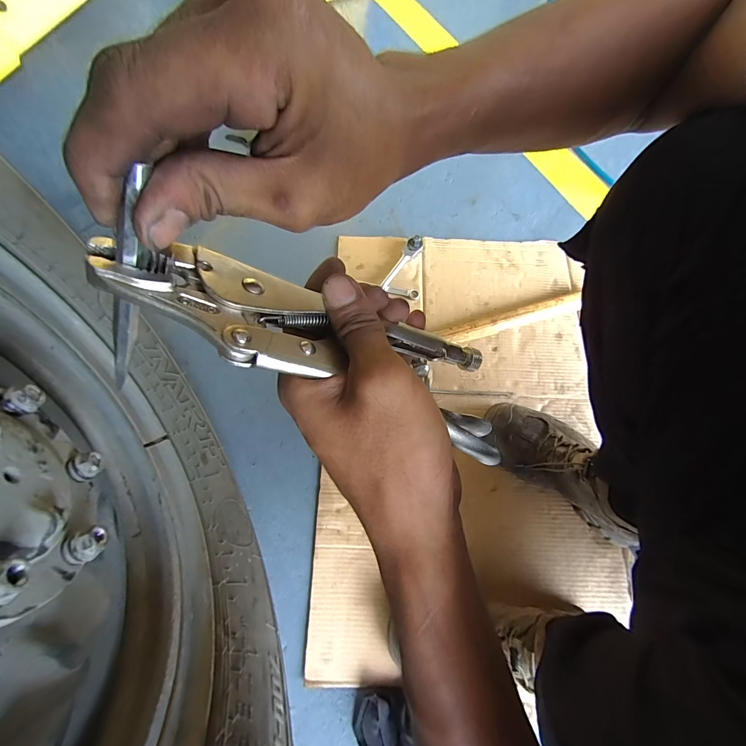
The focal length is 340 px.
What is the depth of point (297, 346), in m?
0.170
